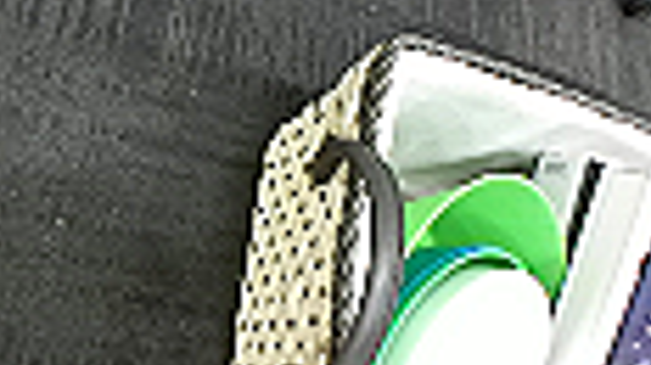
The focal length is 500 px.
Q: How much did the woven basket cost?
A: The photo can't show its price.
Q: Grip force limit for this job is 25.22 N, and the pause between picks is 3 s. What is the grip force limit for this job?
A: 25.22 N
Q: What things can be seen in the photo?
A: A beige woven basket with a dark handle and a white lining, holding green, teal and white items, on a dark grey surface.
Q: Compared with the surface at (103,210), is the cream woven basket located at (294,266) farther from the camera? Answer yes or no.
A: No.
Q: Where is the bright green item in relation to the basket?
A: Inside the basket
